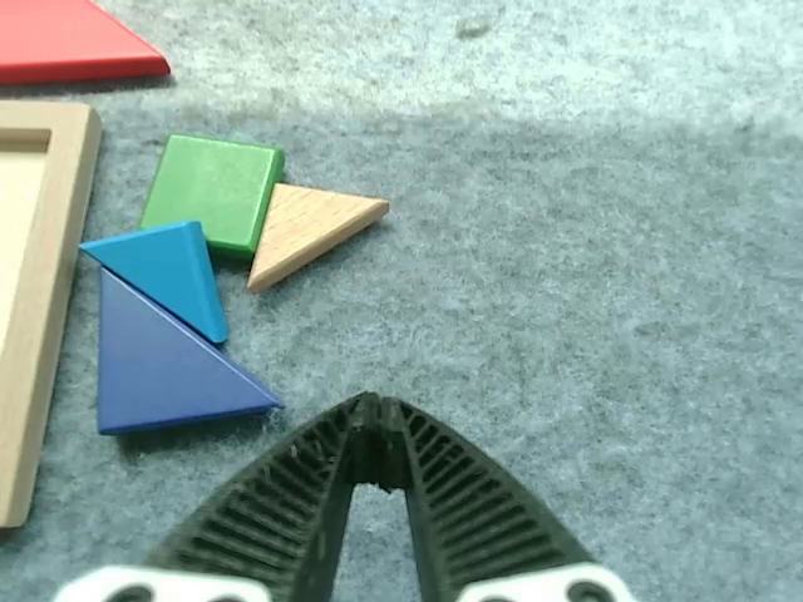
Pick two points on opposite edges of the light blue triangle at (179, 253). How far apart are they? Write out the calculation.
Actual size ≈ 2.4 cm
Endpoints: (149, 297), (200, 224)
Size in pixels = √((200 - 149)² + (297 - 224)²) = 89 px
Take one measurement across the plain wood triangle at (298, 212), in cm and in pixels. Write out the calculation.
Actual size ≈ 2.5 cm
Endpoints: (280, 183), (323, 254)
Size in pixels = √((323 - 280)² + (254 - 183)²) = 83 px
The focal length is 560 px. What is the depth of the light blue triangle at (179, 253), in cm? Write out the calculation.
Distance from the camera = focal length · actual size / size in pixels = 560 · 2.4 / 89 = 15.1 cm
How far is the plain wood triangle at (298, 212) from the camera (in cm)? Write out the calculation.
Distance from the camera = focal length · actual size / size in pixels = 560 · 2.5 / 83 = 16.9 cm
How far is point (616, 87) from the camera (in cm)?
19.9
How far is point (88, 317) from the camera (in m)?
0.162
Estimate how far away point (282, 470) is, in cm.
9.7
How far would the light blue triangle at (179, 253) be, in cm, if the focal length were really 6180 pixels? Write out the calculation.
Distance from the camera = focal length · actual size / size in pixels = 6180 · 2.4 / 89 = 166.7 cm
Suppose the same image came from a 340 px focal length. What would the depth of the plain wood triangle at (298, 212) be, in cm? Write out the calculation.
Distance from the camera = focal length · actual size / size in pixels = 340 · 2.5 / 83 = 10.2 cm
